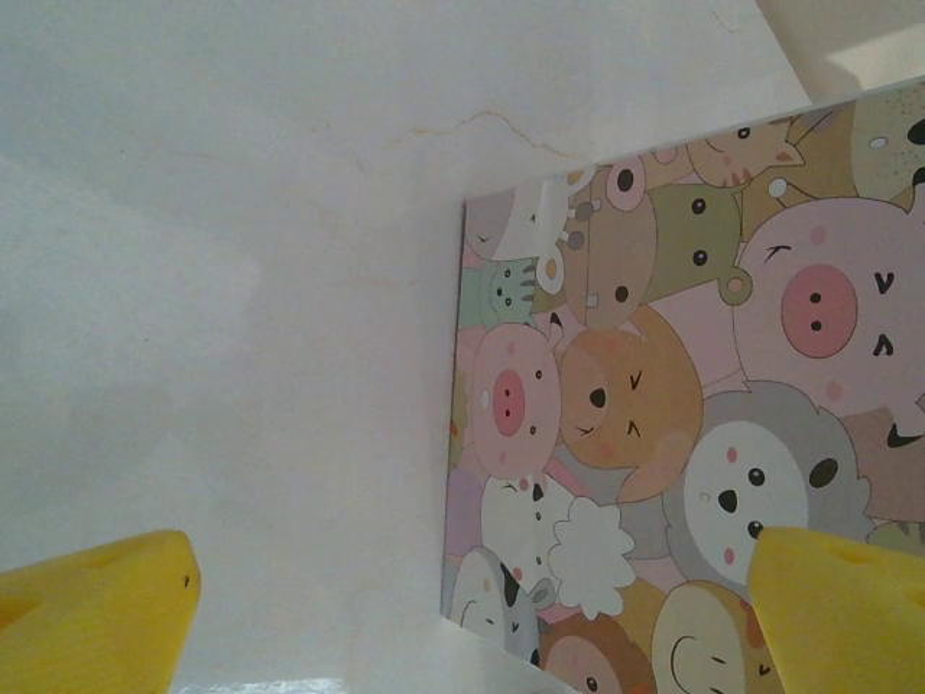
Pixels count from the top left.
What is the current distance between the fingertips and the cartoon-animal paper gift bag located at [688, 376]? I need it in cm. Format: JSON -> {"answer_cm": 12.2}
